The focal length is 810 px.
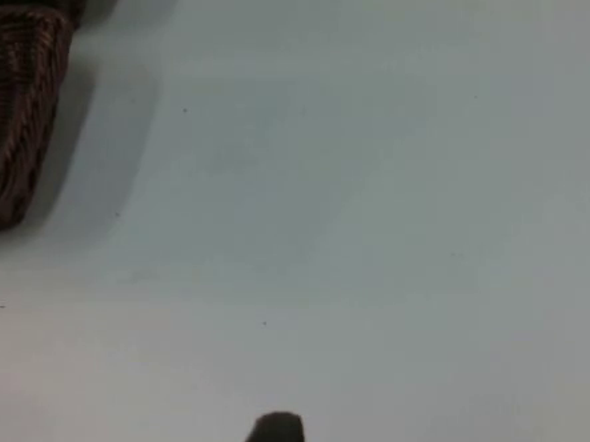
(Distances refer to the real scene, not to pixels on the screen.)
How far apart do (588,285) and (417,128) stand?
16.8 cm

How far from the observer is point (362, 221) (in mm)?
513

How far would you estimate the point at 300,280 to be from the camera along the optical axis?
0.49m

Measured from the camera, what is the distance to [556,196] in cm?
51.0

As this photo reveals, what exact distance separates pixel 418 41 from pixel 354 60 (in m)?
0.05

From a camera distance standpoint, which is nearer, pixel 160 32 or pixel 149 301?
pixel 149 301

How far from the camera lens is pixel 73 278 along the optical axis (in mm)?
506

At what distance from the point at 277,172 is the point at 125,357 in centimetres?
16.4

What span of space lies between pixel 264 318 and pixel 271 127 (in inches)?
6.54

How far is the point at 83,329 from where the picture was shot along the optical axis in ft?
1.57

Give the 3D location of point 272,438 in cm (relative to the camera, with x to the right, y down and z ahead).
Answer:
(-0.3, 2.8, 10.5)

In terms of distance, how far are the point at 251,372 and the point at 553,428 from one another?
0.534ft

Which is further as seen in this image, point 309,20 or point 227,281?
point 309,20

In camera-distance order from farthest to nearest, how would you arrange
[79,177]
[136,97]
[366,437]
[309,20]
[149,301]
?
[309,20], [136,97], [79,177], [149,301], [366,437]

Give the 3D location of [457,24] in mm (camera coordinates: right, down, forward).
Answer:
(128, -155, 641)

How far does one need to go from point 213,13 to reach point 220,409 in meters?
0.37

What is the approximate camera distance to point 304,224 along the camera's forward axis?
51.7cm

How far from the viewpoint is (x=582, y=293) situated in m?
0.46

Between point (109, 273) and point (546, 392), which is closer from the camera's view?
point (546, 392)

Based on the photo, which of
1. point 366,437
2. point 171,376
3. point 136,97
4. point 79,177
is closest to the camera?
point 366,437

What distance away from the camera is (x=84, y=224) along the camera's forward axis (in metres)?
0.54

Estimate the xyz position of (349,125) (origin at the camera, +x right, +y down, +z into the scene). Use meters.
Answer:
(0.039, -0.067, 0.575)

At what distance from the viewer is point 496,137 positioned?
1.810 feet
